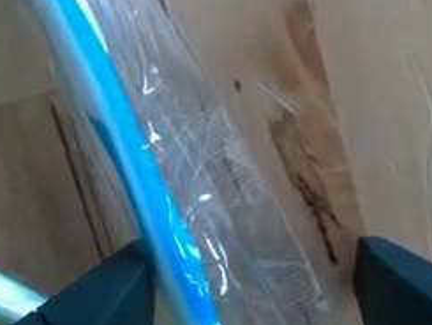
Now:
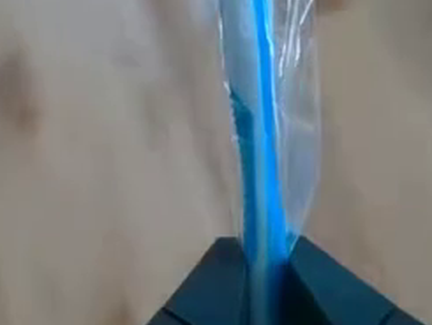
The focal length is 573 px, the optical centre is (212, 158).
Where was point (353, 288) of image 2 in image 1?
on the gripper
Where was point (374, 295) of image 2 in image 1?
on the gripper
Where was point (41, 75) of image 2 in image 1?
out of view
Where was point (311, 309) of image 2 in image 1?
on the gripper
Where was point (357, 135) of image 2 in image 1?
out of view
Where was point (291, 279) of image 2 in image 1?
on the gripper
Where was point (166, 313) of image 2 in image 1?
on the gripper
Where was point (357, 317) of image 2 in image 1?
on the gripper
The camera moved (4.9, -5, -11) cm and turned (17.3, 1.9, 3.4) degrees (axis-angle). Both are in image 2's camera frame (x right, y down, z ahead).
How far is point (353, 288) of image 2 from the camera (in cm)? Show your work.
In image 1: it moves with the camera, so can't triangulate
Estimated depth ≈ 8.0 cm
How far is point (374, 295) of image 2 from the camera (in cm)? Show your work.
In image 1: it moves with the camera, so can't triangulate
Estimated depth ≈ 7.9 cm
